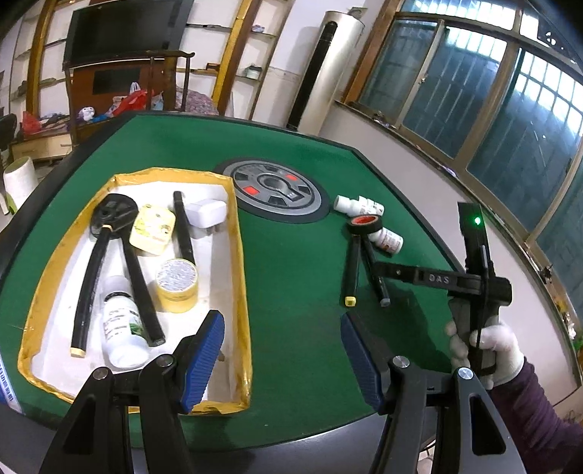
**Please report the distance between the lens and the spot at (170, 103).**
1.233 meters

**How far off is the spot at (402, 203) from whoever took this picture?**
0.632 meters

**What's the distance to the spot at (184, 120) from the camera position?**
0.599 meters

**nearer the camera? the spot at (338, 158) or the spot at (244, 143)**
The spot at (244, 143)

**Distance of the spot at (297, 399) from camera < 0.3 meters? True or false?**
True

